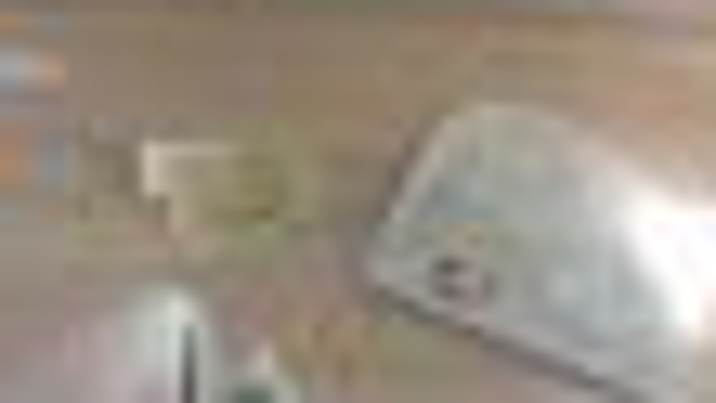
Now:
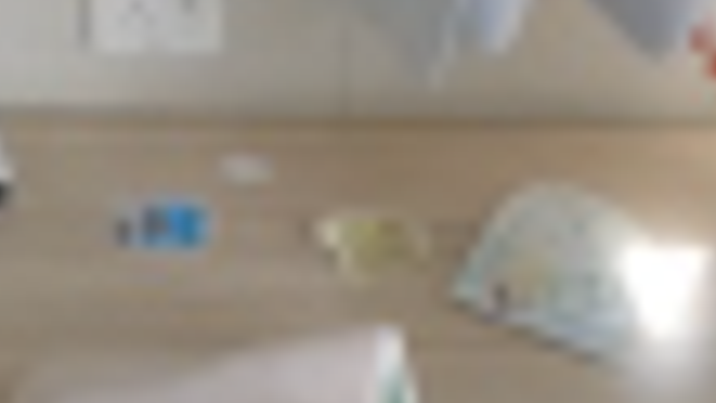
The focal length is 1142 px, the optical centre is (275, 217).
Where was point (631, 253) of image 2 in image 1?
[642, 214]
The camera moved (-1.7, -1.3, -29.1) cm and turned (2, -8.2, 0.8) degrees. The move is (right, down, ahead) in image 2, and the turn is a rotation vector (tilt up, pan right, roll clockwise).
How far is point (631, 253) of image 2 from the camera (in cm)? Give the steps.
Same point in image 1: (642, 214)
Lens distortion: too large to triangulate
Estimated depth ≈ 72.9 cm
